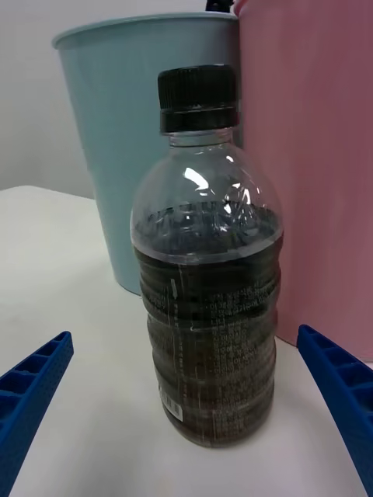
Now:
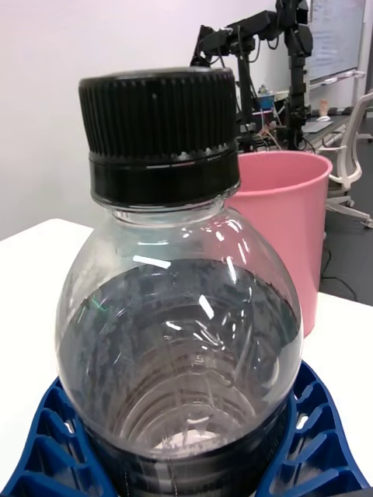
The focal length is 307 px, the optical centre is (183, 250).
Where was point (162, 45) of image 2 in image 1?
hidden
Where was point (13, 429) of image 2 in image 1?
out of view
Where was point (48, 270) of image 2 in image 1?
out of view
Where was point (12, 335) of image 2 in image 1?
out of view
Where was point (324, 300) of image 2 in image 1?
out of view
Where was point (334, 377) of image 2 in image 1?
out of view
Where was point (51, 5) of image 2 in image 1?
out of view
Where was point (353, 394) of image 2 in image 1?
out of view
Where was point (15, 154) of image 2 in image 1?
out of view
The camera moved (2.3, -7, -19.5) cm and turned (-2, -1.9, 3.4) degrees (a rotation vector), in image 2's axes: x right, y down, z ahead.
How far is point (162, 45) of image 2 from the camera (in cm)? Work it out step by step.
Same point in image 1: hidden, so can't triangulate
Depth ≈ 180.8 cm
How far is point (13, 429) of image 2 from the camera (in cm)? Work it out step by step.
Same point in image 1: out of view, so can't triangulate
Depth ≈ 35.7 cm
